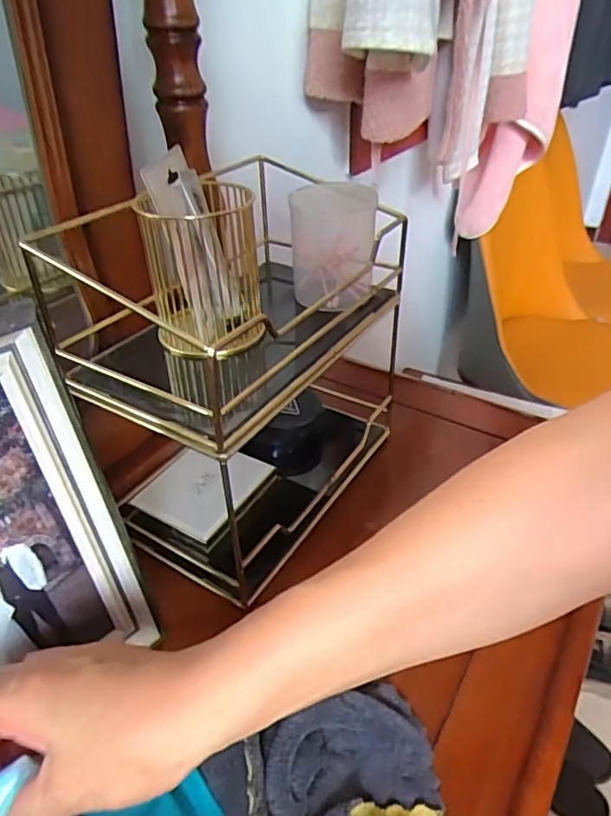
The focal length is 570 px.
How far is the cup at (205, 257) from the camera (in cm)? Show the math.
Edges: (201, 179), (236, 354)
Actual size ≈ 12.5 cm
Size in pixels = sqrt((236 - 201)^2 + (354 - 179)^2) = 178 px
Distance = focal length * actual size / size in pixels = 570 * 12.5 / 178 = 40.0 cm
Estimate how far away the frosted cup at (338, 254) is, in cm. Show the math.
Edges: (333, 182), (333, 311)
Actual size ≈ 10.5 cm
Size in pixels = 311 - 182 = 129 px
Distance = focal length * actual size / size in pixels = 570 * 10.5 / 129 = 46.4 cm
